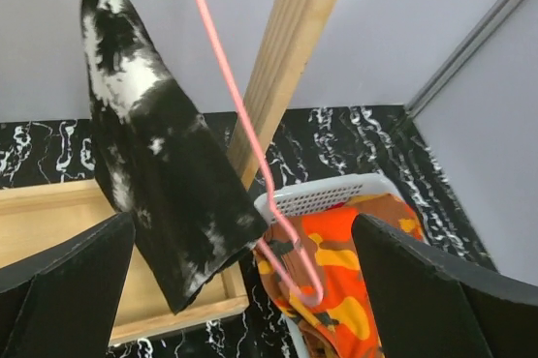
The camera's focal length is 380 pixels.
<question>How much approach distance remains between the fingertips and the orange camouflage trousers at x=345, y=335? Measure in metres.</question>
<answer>0.081</answer>
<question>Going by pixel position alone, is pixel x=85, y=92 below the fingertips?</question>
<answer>no</answer>
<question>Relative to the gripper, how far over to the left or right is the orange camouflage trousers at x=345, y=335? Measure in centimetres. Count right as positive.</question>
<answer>12.5</answer>
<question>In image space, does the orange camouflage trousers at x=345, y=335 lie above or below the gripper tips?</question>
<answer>below</answer>
